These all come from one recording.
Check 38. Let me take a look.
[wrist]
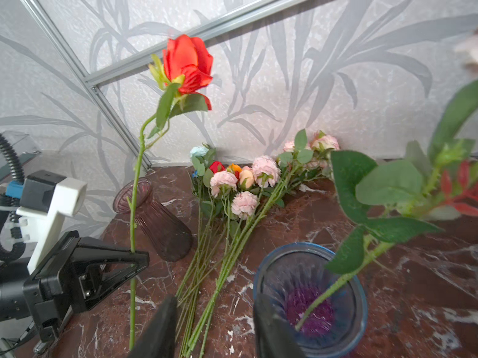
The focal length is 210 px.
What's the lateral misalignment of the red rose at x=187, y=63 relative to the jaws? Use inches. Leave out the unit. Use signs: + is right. -1.0
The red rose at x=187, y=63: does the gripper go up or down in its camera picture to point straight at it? up
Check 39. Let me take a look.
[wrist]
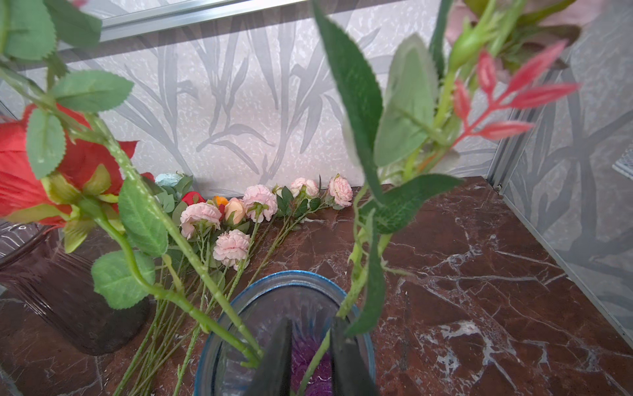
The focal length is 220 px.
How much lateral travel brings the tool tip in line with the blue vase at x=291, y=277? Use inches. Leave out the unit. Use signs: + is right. -0.4
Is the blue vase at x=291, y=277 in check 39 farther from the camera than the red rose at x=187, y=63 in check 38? no
